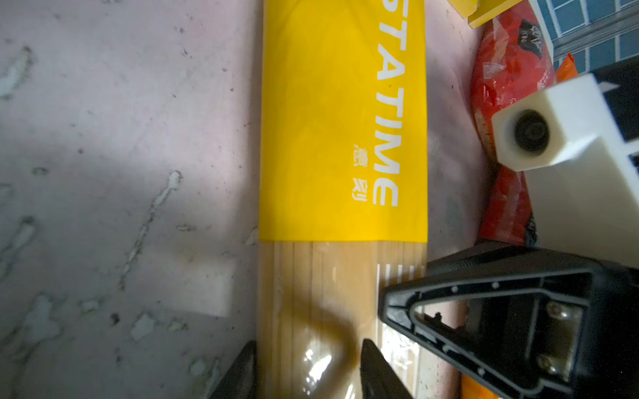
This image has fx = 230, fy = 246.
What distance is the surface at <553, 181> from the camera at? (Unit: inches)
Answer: 4.5 inches or so.
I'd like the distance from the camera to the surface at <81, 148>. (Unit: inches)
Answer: Roughly 2.7 inches.
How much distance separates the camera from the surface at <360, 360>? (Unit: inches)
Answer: I'd say 3.4 inches.
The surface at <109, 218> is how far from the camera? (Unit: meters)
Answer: Close to 0.070 meters.
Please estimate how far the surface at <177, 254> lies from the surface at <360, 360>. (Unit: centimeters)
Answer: Somewhere around 8.0 centimeters.
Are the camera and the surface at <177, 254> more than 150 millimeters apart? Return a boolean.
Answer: false
